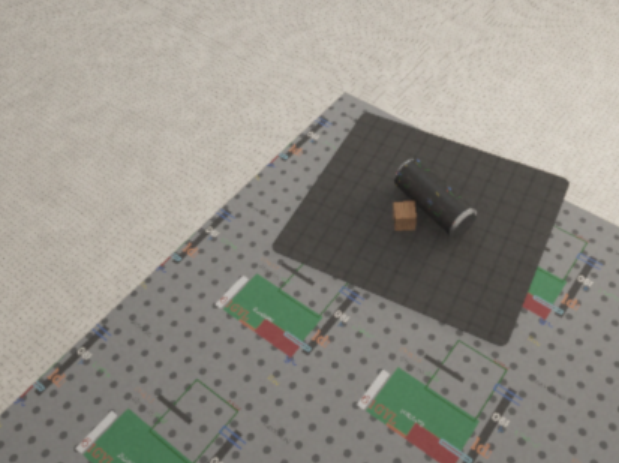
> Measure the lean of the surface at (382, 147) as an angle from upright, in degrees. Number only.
90
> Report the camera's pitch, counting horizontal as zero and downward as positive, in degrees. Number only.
54
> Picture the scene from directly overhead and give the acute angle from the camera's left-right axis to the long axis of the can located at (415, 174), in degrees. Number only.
54
